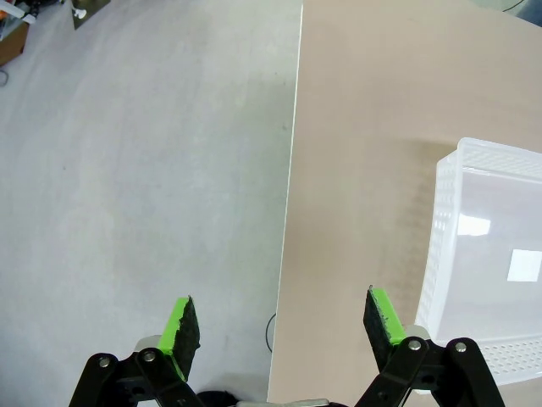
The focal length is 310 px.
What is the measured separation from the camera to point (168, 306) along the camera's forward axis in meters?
1.26

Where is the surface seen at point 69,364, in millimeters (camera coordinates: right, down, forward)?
(-1224, 951, 1408)

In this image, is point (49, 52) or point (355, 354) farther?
point (49, 52)

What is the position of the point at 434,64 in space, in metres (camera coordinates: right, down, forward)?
(0.167, -0.146, 0.258)

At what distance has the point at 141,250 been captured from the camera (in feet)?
4.14

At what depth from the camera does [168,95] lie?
3.947 ft

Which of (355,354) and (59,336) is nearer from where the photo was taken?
(355,354)

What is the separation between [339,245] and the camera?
284mm

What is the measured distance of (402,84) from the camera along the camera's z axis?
265mm

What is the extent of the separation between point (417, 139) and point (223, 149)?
3.222 feet

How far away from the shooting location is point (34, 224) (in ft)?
4.51

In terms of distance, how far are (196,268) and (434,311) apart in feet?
3.68

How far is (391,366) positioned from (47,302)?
76.16 inches

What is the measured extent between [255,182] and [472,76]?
0.96 meters

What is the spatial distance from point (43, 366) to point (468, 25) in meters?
2.49

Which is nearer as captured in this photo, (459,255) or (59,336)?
(459,255)

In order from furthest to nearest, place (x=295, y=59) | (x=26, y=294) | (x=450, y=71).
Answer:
(x=26, y=294) > (x=295, y=59) > (x=450, y=71)

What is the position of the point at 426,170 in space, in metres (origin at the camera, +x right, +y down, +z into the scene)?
(0.149, -0.036, 0.267)

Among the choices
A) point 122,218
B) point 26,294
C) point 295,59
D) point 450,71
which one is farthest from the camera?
point 26,294

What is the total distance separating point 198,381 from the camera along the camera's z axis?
1.27 m

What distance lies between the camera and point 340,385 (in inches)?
11.45

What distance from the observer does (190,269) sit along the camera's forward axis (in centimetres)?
123.0

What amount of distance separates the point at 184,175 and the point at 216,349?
29.95 inches
